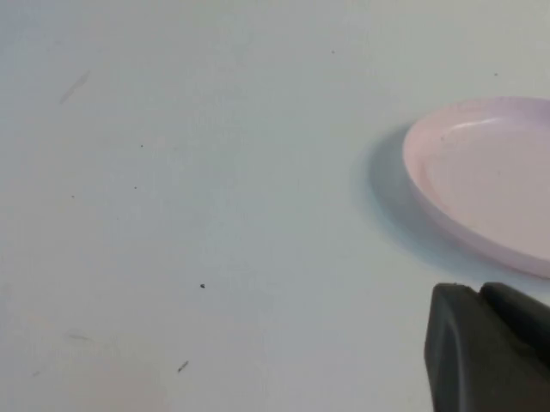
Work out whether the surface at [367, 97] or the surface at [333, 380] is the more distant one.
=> surface at [367, 97]
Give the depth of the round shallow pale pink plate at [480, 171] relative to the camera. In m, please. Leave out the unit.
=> 0.366
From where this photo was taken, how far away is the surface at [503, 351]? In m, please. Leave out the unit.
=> 0.080
